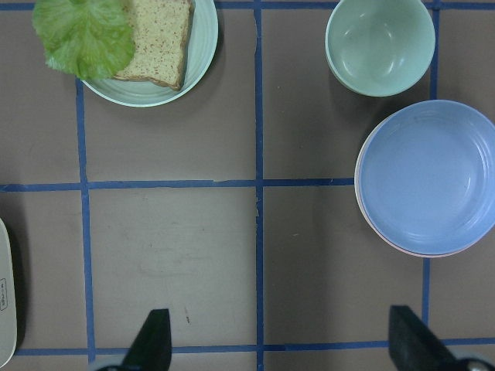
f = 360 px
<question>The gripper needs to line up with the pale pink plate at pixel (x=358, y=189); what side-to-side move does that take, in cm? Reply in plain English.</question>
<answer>I need to move sideways to line up with the pale pink plate at pixel (x=358, y=189), and the move is 12.9 cm right.</answer>
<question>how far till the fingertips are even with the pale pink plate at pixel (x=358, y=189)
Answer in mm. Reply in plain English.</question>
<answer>The forward distance from the fingertips along the tool axis to the pale pink plate at pixel (x=358, y=189) is 319 mm.</answer>
